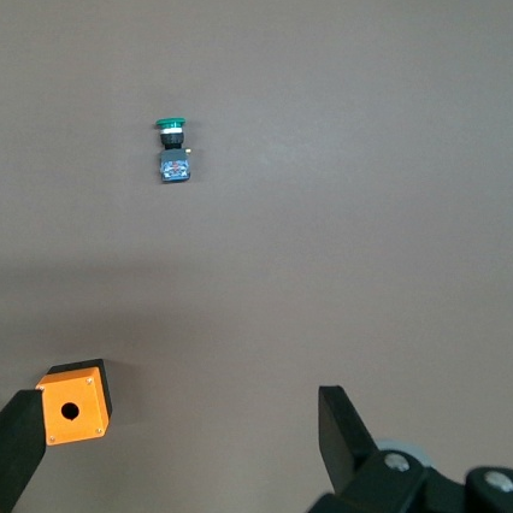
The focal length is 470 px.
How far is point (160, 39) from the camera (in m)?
0.60
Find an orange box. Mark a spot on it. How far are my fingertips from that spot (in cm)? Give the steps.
Where the fingertips would meet: at (181, 395), depth: about 16.4 cm
Orange box: at (77, 397), depth: about 57.2 cm
Ahead = object depth - fingertip depth = 57.2 - 16.4 = 40.8 cm
Right of the fingertips: about -15.5 cm
Down from the fingertips: about 15.3 cm
Total distance = sqrt(ahead^2 + right^2 + down^2) = sqrt(40.8^2 + (-15.5)^2 + 15.3^2) = 46.2 cm
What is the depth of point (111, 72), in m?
0.60
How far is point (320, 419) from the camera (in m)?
0.14
